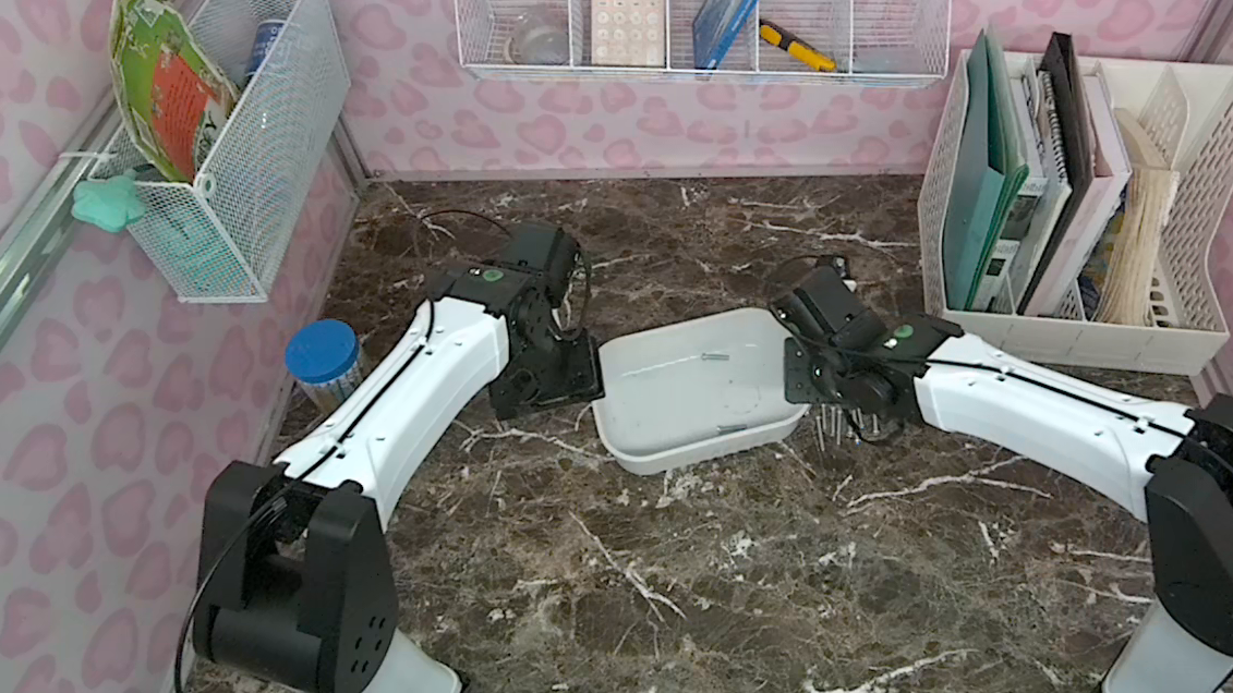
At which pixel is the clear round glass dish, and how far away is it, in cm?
(539, 45), 95.6 cm
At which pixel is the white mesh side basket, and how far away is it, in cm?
(225, 231), 74.2 cm
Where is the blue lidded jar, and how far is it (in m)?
(315, 350), 0.808 m
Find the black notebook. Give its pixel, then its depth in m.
(1062, 96), 0.892 m
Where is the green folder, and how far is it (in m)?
(989, 174), 0.805 m
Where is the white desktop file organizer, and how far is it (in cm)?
(1074, 203), 82.9 cm
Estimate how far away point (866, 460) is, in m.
0.939
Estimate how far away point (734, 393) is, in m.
0.999
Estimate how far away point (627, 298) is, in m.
1.097
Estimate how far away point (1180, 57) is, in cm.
111.3
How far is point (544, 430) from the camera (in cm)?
96.8
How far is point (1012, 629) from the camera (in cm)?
82.3
